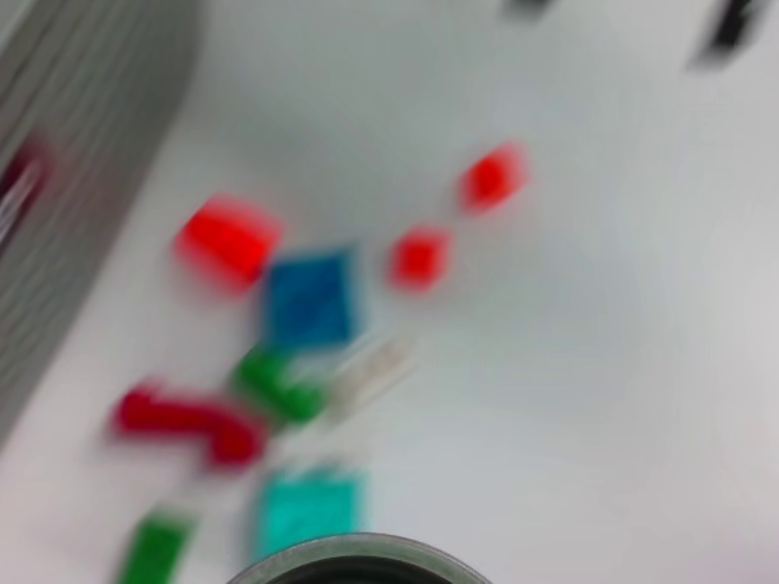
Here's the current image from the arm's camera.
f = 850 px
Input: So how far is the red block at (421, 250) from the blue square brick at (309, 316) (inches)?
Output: 2.1 inches
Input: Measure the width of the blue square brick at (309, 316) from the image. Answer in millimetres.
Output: 29 millimetres
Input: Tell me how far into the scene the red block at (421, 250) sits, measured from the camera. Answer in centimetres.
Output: 31.8 centimetres
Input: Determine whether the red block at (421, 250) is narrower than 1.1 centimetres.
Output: no
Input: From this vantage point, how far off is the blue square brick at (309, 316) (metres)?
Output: 0.296 metres
